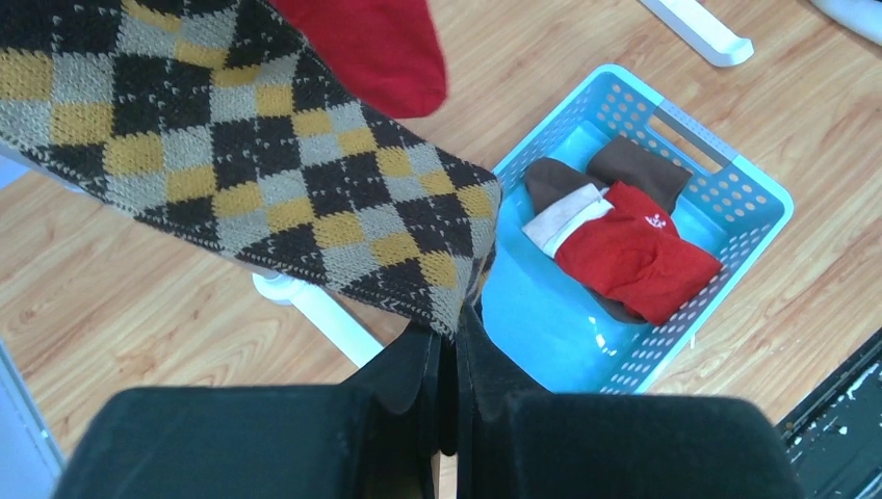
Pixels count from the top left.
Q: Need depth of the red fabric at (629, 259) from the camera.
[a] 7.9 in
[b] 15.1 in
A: b
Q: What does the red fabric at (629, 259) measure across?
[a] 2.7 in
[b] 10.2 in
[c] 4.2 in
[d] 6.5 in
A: c
